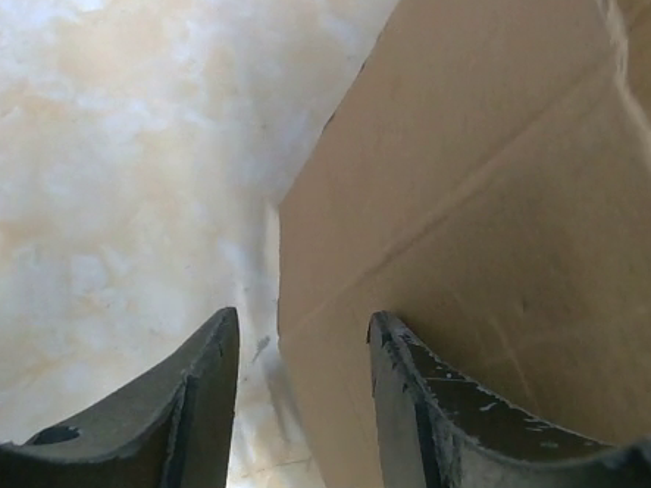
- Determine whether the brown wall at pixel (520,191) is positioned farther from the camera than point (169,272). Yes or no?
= No.
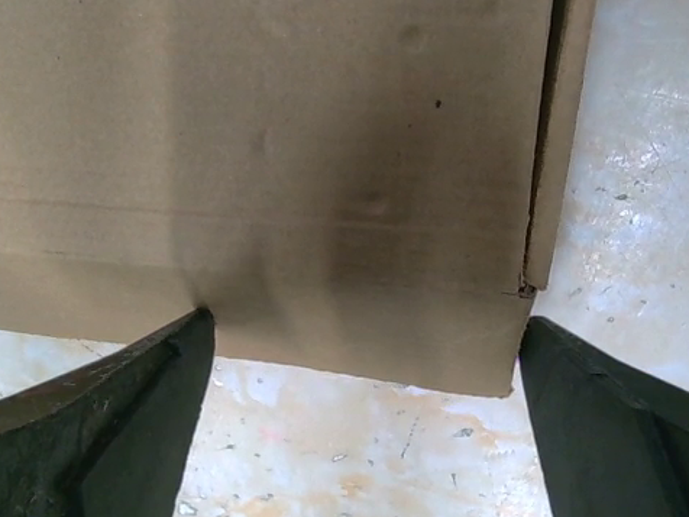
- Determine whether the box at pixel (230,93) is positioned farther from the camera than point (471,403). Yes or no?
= No.
